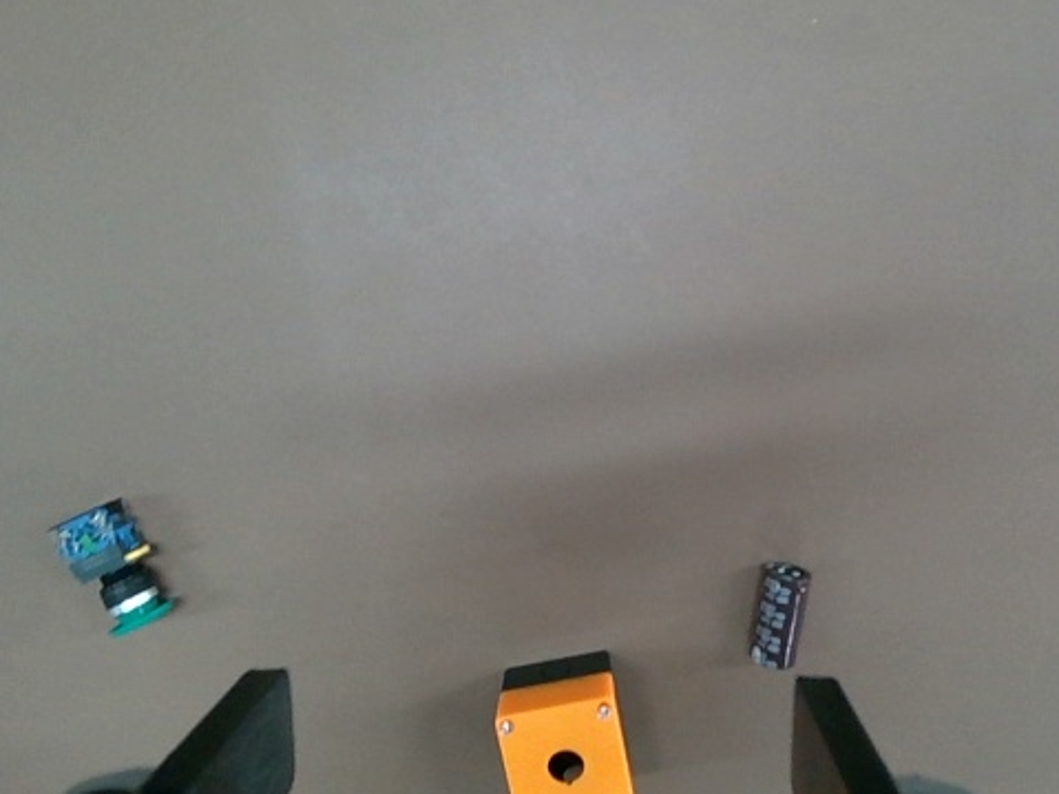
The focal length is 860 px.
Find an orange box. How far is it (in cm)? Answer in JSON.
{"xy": [564, 748], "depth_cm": 50.7}
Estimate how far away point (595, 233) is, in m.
0.52
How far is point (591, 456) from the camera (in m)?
0.55
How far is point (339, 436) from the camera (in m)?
0.54
